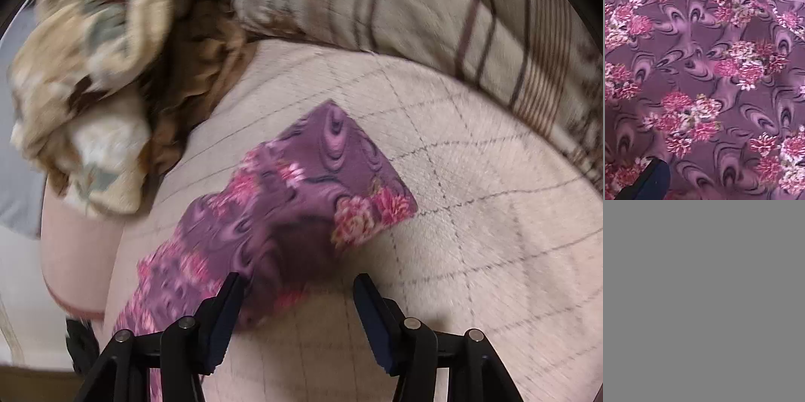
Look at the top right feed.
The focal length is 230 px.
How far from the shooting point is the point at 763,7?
22.7cm

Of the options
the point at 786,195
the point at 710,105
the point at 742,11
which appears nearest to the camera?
the point at 786,195

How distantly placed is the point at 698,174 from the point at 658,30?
0.15 metres

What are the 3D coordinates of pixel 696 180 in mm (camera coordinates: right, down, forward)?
(-9, 63, 175)

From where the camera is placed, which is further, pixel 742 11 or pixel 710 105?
pixel 742 11

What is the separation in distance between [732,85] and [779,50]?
5.5 cm

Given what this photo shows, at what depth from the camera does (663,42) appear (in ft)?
0.75

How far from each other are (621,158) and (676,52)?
0.11m

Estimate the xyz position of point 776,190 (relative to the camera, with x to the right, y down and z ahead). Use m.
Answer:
(0.055, 0.075, 0.171)

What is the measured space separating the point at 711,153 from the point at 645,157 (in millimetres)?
55

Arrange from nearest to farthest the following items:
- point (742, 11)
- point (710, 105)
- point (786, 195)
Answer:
point (786, 195) < point (710, 105) < point (742, 11)

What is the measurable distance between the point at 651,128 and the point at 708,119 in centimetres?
5.0

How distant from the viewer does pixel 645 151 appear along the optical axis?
0.606 feet

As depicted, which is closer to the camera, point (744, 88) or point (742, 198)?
point (742, 198)

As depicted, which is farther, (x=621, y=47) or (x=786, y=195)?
(x=621, y=47)

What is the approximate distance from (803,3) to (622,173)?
277 millimetres

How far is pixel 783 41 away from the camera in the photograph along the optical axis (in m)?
0.20

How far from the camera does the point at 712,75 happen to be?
0.21 metres

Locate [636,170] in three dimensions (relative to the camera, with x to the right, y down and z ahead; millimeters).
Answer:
(-59, 57, 178)

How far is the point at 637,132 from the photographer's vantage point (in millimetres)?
191

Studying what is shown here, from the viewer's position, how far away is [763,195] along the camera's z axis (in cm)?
16.9

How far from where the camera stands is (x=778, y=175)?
0.18m

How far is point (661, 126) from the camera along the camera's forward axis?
0.19m
